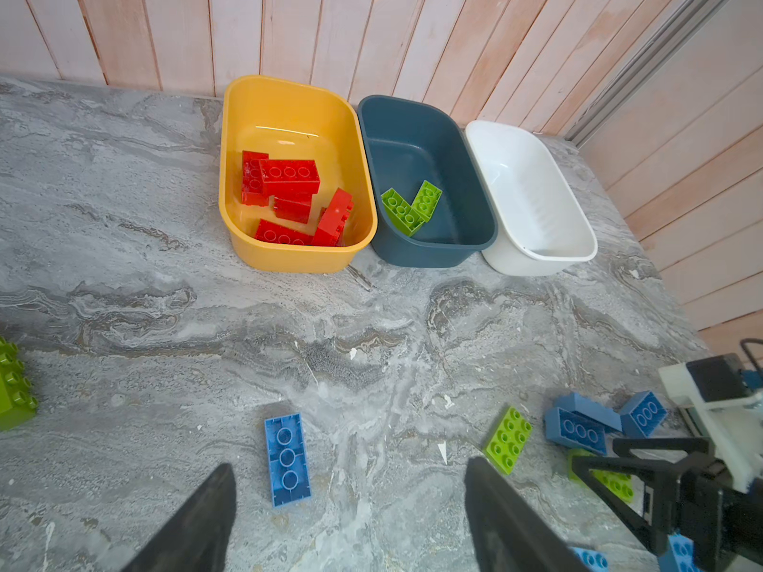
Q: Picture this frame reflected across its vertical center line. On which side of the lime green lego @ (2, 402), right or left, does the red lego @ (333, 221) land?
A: left
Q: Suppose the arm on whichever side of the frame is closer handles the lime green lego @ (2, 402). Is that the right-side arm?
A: no
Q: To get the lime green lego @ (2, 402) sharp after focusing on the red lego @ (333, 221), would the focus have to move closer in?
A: yes
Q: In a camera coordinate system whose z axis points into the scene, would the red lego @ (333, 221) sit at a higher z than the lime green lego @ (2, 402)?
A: yes
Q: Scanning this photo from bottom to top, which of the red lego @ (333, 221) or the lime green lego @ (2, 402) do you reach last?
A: the red lego
